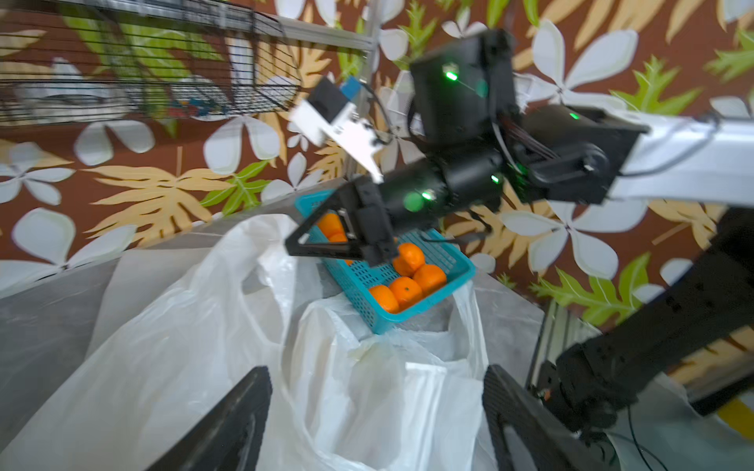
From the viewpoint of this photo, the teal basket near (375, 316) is 44.2 cm away.
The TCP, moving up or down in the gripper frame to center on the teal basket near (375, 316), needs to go 22.9 cm down.
